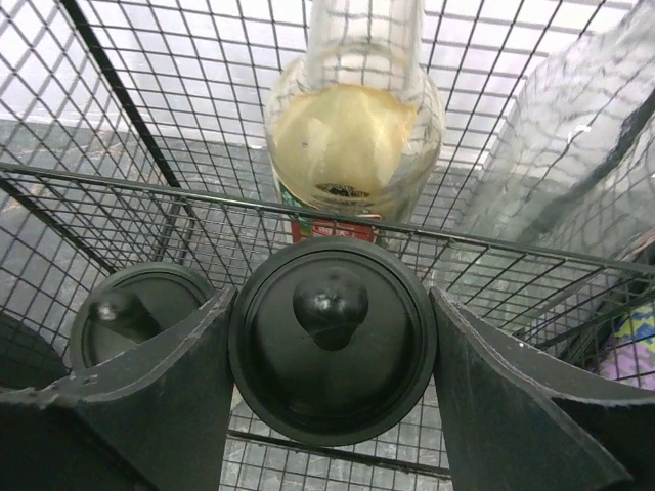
The distance separating the black-lidded shaker at (333, 343) and the spot at (563, 77) is roughly ten centimetres.
The distance separating the spot at (615, 86) and the spot at (318, 367) is roughly eleven centimetres.
The distance separating the spot at (419, 125) and the spot at (376, 419) is roughly nine centimetres.
The distance separating the spot at (542, 74) and the spot at (331, 193) is roughly eight centimetres.
Measured from the camera, the black-lidded shaker at (333, 343) is twelve centimetres away.
The distance from the camera to the spot at (419, 125) comes out to fourteen centimetres.
